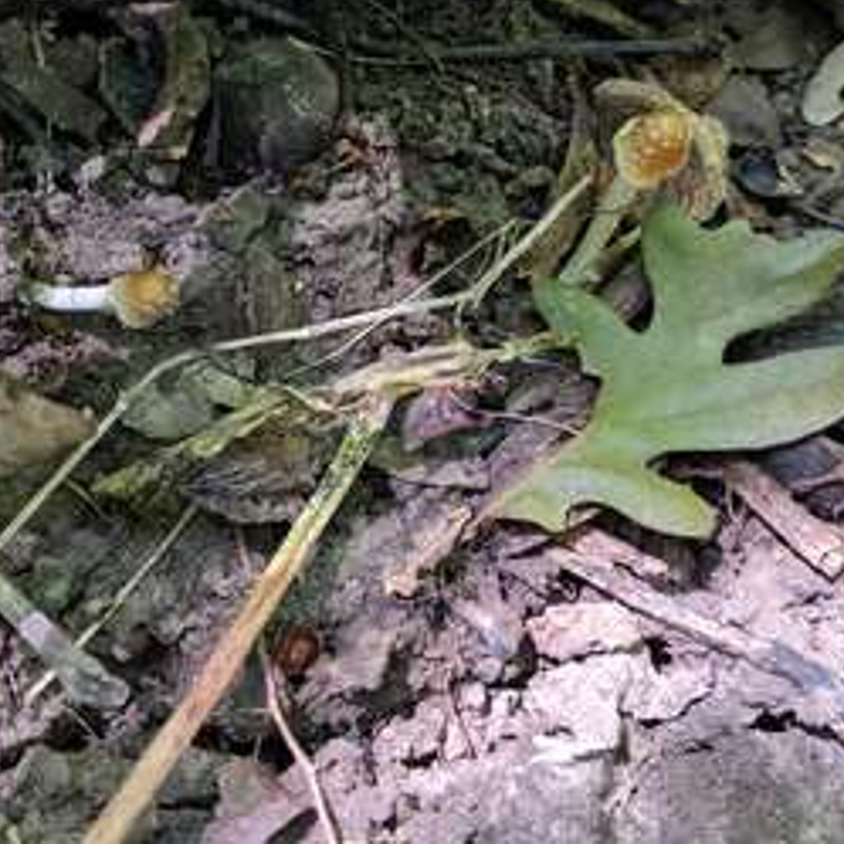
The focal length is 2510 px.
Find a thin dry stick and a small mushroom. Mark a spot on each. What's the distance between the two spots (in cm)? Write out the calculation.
Thin dry stick: pixel (286, 333), depth ≈ 53.9 cm
Small mushroom: pixel (652, 171), depth ≈ 55.0 cm
Difference in the image plane ≈ 8.7 cm
Depth difference = 55.0 − 53.9 = 1.1 cm
Distance = √(difference in the image plane² + depth difference²) = √(8.7² + 1.1²) = 8.8 cm
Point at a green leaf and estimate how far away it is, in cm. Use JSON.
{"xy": [693, 371], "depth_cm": 53.3}
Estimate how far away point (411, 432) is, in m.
0.534
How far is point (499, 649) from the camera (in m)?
0.506
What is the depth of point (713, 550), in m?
0.522
